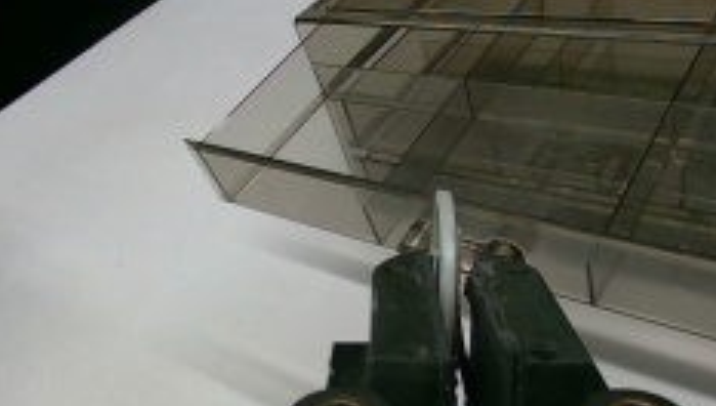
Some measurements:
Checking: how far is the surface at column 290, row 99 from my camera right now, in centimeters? Around 27.3 centimeters.
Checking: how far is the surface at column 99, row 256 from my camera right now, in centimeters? Around 37.9 centimeters.
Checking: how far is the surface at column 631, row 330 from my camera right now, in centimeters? Around 24.1 centimeters.
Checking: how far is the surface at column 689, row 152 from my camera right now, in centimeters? Around 19.9 centimeters.
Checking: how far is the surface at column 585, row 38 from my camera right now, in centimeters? Around 21.5 centimeters.
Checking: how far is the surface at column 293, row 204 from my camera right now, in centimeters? Around 22.9 centimeters.
